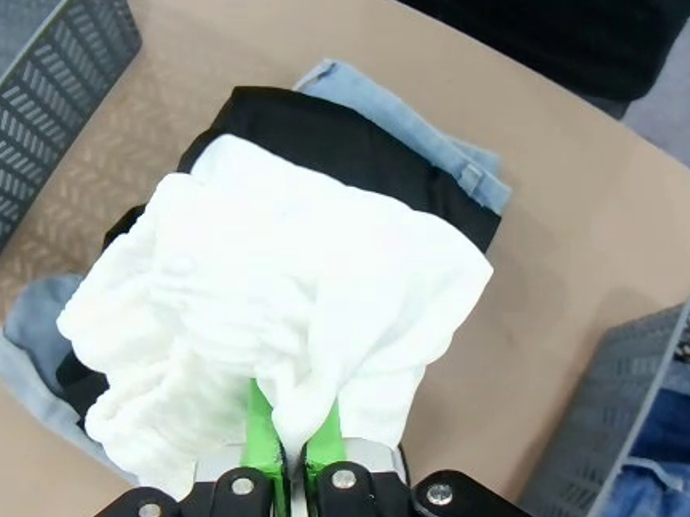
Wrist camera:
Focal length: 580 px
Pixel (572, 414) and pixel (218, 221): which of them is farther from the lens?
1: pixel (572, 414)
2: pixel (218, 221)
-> 1
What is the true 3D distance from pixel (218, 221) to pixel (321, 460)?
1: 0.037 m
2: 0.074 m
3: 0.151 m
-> 2
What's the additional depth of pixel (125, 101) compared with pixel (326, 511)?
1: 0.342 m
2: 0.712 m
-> 1
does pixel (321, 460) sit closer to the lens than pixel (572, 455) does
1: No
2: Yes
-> 2
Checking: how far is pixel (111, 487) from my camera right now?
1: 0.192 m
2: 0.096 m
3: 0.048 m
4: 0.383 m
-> 4
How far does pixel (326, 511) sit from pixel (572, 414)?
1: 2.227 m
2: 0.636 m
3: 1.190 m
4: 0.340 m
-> 4
